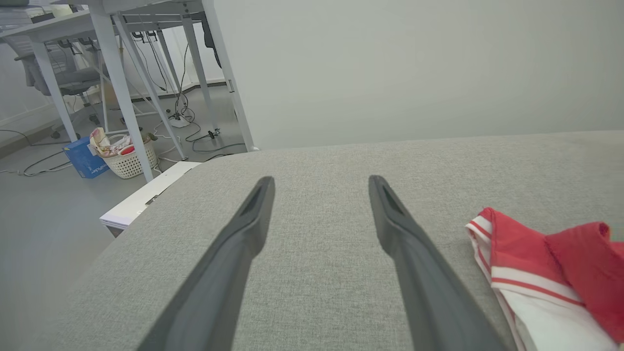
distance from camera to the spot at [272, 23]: 572 mm.
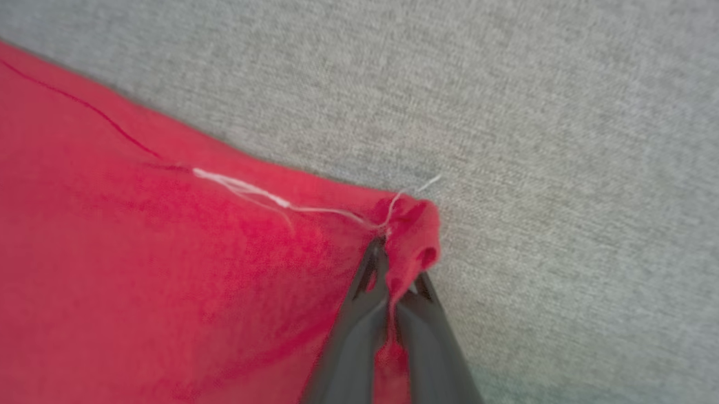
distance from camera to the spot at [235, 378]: 100 mm.
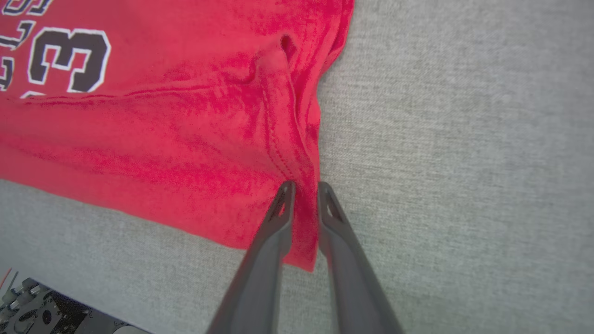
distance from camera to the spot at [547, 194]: 93 mm.
